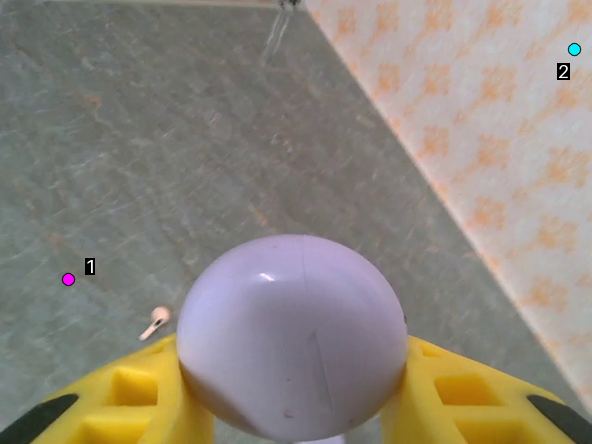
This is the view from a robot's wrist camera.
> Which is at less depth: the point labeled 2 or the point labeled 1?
the point labeled 1
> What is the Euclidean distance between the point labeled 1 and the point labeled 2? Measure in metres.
I get 0.602 metres.
